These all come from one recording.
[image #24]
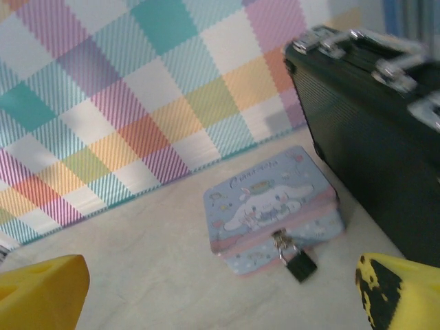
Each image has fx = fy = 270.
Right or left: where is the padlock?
right
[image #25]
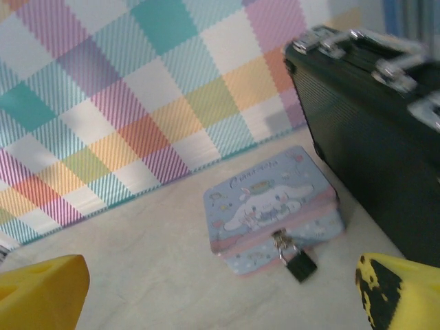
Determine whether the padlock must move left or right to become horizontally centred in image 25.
left
